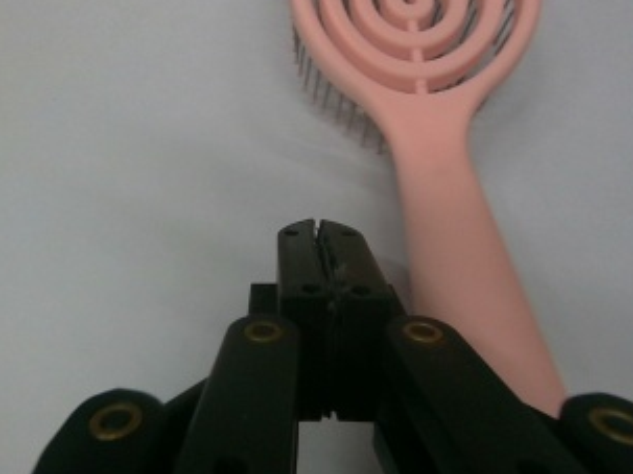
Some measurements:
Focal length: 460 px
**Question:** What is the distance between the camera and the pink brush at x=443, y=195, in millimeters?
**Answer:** about 119 mm

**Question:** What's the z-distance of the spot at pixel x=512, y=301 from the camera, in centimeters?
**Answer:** about 10.7 cm

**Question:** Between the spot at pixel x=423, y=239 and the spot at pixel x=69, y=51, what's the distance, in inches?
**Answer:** about 5.9 in

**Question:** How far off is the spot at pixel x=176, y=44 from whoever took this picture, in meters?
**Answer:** about 0.169 m

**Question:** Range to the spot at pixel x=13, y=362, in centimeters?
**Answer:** about 11.8 cm

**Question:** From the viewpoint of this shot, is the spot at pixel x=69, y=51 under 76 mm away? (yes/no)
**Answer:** no

